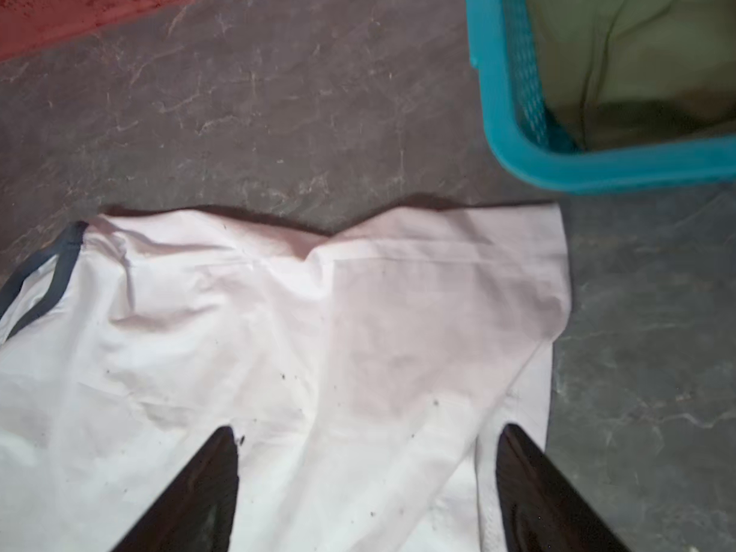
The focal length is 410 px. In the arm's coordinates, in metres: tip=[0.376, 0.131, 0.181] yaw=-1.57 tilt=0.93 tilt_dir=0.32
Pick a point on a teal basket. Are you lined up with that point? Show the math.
Teal basket: at (533, 148)
Where the gripper would land if lowered straight down: (462, 421)
Offset right in the picture ≈ 0.054 m
Offset up in the picture ≈ 0.097 m
Picture right, in the arm's axes = (cos(yaw), sin(yaw)) = (cos(-1.57), sin(-1.57)) = (0.001, -1.000)
Picture up, in the arm's axes = (-sin(yaw), cos(yaw)) = (1.000, 0.001)
Move = offset right * picture right + offset up * picture up = 0.054 * (0.001, -1.000) + 0.097 * (1.000, 0.001) = (0.097, -0.054) m
Goal = tip + move = (0.376, 0.131) + (0.097, -0.054) = (0.473, 0.077) m
Length of the move = sqrt(0.097^2 + (-0.054)^2) = 0.111 m
Lined up (within 0.02 m)? 0.111 >= 0.02, so no
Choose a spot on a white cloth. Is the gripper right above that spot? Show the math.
White cloth: at (365, 348)
Where the gripper would land if lowered straight down: (462, 421)
Offset right in the picture ≈ -0.058 m
Offset up in the picture ≈ 0.040 m
Picture right, in the arm's axes = (cos(yaw), sin(yaw)) = (cos(-1.57), sin(-1.57)) = (0.001, -1.000)
Picture up, in the arm's axes = (-sin(yaw), cos(yaw)) = (1.000, 0.001)
Move = offset right * picture right + offset up * picture up = -0.058 * (0.001, -1.000) + 0.040 * (1.000, 0.001) = (0.040, 0.058) m
Goal = tip + move = (0.376, 0.131) + (0.040, 0.058) = (0.416, 0.189) m
Length of the move = sqrt(0.040^2 + 0.058^2) = 0.070 m
Lined up (within 0.02 m)? 0.070 >= 0.02, so no
